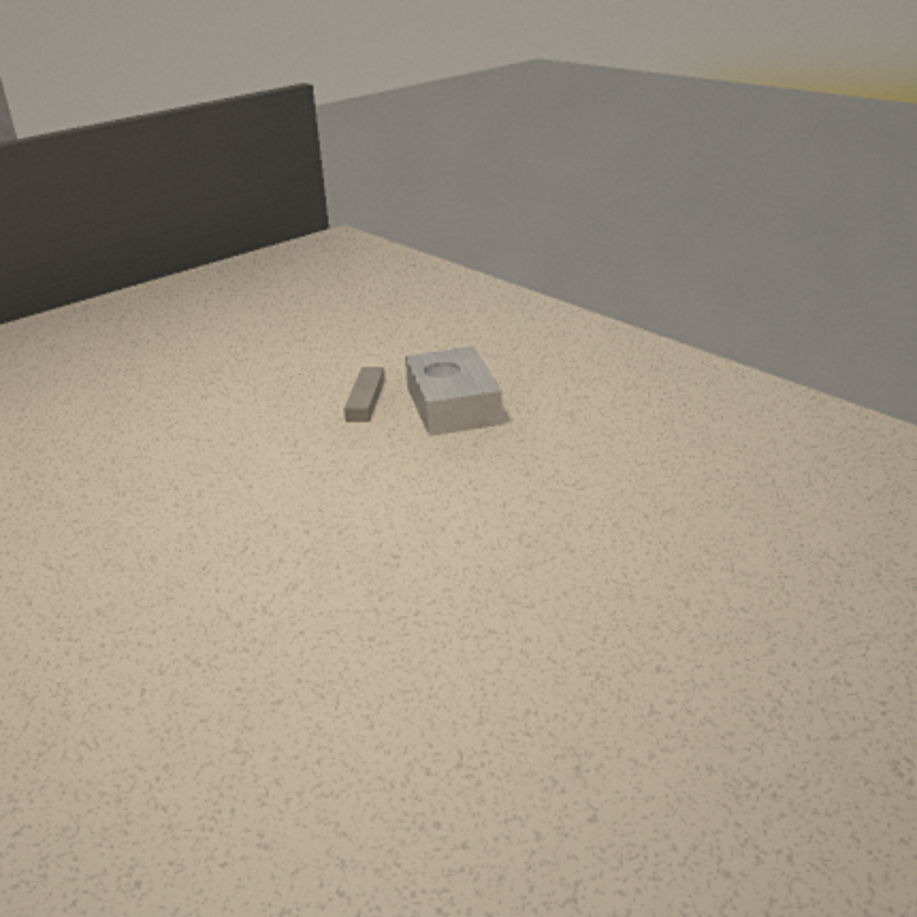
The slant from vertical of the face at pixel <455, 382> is 85°.
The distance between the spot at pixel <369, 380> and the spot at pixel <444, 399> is 95 mm.
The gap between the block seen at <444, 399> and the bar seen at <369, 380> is 21 mm.
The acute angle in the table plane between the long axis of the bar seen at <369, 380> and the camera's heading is 7°.
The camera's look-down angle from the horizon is 31°.
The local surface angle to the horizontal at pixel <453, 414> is 90°.
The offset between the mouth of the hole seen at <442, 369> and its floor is 3 mm.
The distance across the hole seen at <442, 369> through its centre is 28 mm.
